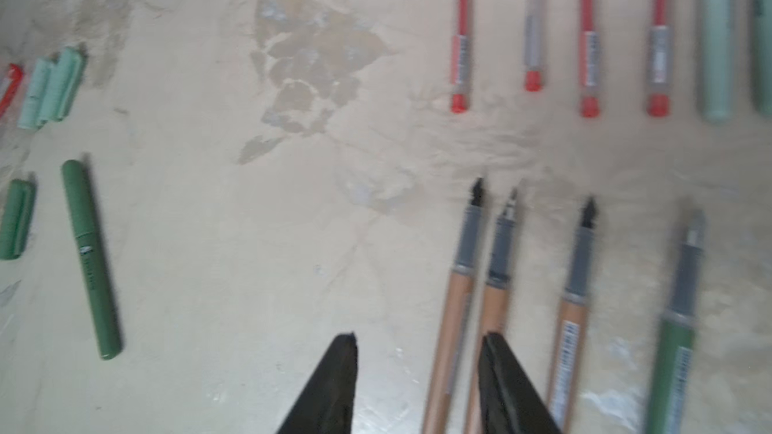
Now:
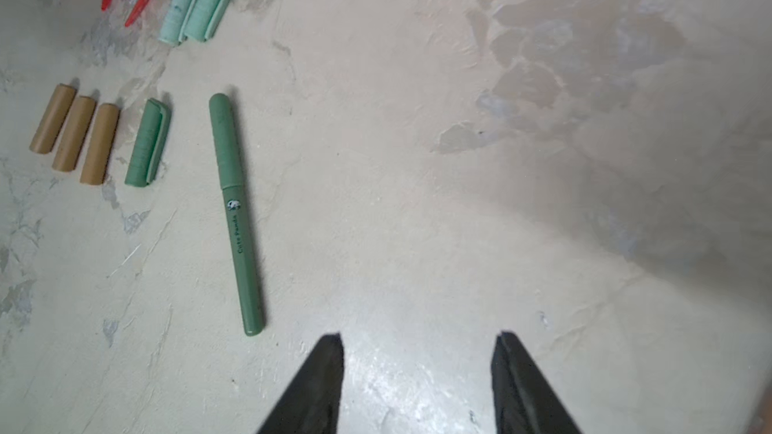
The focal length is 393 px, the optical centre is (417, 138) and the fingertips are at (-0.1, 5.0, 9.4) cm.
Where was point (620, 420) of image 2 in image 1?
[374, 329]
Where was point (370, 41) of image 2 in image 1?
[186, 91]
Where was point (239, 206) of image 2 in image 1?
[91, 250]
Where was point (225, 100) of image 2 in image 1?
[76, 164]
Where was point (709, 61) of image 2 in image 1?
[399, 54]
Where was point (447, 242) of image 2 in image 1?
[251, 232]
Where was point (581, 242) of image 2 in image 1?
[337, 204]
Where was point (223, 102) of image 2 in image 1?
[74, 166]
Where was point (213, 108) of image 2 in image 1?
[65, 173]
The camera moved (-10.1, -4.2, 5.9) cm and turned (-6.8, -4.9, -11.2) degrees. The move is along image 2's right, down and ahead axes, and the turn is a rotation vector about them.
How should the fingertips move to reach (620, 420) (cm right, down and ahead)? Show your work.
Match in image 1: (374, 329)
Lens distortion: small
Corrected for the turn = (374, 329) rotated by (6.8, 4.9, 11.2) degrees = (379, 265)
Shift in x = 379 - 620 = -241 px
Pixels from centre = 379 - 417 = -38 px
Depth = (focal length * move right - pixels from centre * move ahead) / shift = (393 * (-10.1) - (-38) * 5.9) / (-241) = (-3969.3 - (-224.2)) / (-241) = -3745.1 / (-241) = 15.5 cm
Right of the camera ≈ 8.0 cm
Down from the camera ≈ 10.5 cm
Offset = (right, down, depth) - fingertips = (8.0, 10.5, 15.5) - (-0.1, 5.0, 9.4) = (8.1, 5.5, 6.1) cm
Between the fingers? no
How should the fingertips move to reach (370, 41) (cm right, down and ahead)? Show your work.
Match in image 1: (186, 91)
Lens distortion: small
Corrected for the turn = (186, 91) rotated by (6.8, 4.9, 11.2) degrees = (241, 6)
Shift in x = 241 - 370 = -129 px
Pixels from centre = 241 - 417 = -176 px
Depth = (focal length * move right - pixels from centre * move ahead) / shift = (393 * (-10.1) - (-176) * 5.9) / (-129) = (-3969.3 - (-1038.4)) / (-129) = -2930.9 / (-129) = 22.7 cm
Right of the camera ≈ -2.7 cm
Down from the camera ≈ -5.2 cm
Offset = (right, down, depth) - fingertips = (-2.7, -5.2, 22.7) - (-0.1, 5.0, 9.4) = (-2.6, -10.2, 13.3) cm
Between the fingers? no
